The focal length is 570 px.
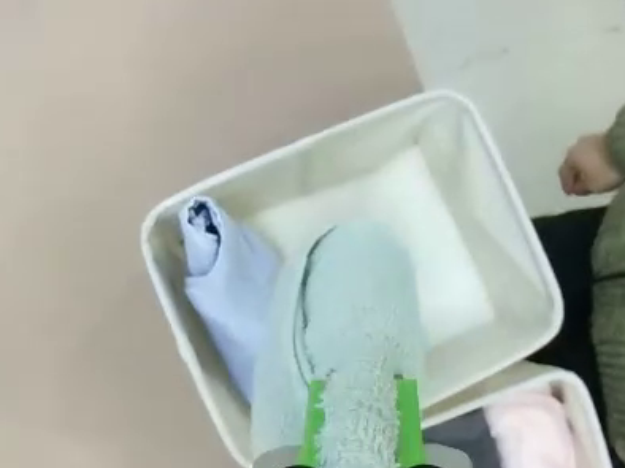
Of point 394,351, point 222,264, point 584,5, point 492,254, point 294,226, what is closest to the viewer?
point 394,351

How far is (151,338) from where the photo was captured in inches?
21.67

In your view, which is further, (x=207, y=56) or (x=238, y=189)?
(x=207, y=56)

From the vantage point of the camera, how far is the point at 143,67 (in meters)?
0.584

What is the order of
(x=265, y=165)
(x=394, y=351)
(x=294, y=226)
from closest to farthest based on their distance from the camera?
1. (x=394, y=351)
2. (x=265, y=165)
3. (x=294, y=226)

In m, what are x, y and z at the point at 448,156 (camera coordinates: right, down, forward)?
(0.125, -0.073, 0.521)

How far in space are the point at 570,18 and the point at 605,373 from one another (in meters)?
1.404

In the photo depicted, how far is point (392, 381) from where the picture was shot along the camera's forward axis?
0.450 feet

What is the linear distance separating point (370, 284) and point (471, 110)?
30.6 centimetres

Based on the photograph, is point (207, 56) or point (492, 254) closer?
point (492, 254)

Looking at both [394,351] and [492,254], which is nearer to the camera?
[394,351]

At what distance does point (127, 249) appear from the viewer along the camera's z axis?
560 mm

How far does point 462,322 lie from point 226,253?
0.285 meters

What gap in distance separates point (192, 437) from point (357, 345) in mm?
443

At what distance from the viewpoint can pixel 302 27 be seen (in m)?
0.594

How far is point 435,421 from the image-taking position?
1.356 ft

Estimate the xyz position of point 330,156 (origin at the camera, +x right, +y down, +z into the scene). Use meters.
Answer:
(0.015, -0.064, 0.473)

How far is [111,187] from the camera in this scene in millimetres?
568

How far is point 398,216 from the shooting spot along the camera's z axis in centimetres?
56.6

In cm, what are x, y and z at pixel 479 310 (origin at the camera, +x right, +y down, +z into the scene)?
(16.8, 7.6, 55.9)

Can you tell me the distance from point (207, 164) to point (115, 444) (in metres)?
0.301

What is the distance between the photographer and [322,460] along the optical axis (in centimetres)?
11.3

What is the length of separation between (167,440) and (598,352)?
0.453 metres
